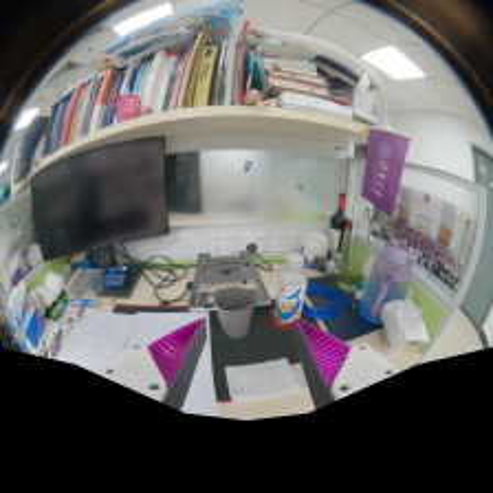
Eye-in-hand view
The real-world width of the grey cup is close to 7 centimeters.
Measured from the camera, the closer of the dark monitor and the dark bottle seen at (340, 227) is the dark monitor.
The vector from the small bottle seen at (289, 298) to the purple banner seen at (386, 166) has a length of 37 centimeters.
